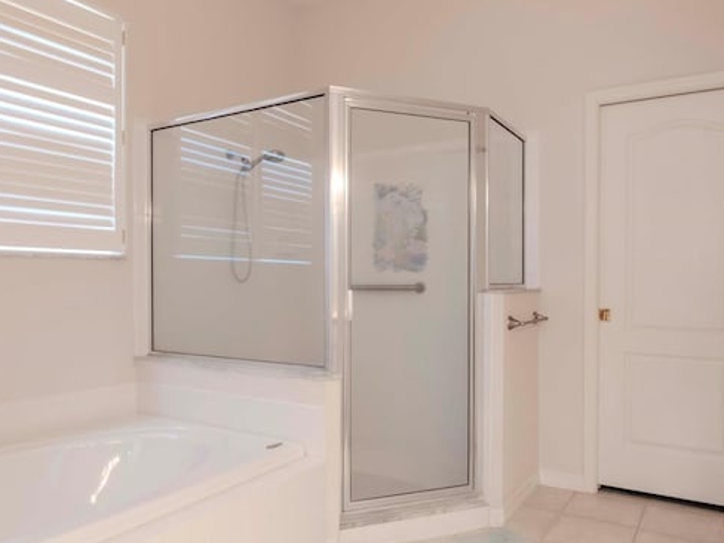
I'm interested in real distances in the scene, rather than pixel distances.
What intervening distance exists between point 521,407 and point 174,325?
1.79 m

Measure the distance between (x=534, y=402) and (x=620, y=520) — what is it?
0.69 meters

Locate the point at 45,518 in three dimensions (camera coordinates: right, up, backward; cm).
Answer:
(-114, -89, -207)

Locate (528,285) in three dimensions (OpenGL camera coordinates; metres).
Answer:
(0.92, -0.08, -3.00)

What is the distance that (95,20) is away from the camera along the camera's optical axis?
8.65ft

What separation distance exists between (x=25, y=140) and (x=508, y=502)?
8.63ft

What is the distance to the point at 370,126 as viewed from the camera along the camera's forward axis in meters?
2.44

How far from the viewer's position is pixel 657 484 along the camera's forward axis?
2731 millimetres

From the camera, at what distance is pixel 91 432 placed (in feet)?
7.91

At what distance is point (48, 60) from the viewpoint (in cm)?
246

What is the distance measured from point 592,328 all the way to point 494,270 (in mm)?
681

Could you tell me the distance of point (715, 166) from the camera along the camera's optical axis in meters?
2.61

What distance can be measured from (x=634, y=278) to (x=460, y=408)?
1155 millimetres

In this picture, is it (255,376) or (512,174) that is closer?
(255,376)

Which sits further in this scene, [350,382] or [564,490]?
[564,490]

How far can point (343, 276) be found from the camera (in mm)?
2315

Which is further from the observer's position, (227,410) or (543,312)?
(543,312)

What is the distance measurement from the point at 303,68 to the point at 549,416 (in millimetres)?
2797

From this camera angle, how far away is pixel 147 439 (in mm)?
2377

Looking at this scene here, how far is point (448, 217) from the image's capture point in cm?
262

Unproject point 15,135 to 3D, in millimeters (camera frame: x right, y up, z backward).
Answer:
(-1389, 545, -2333)
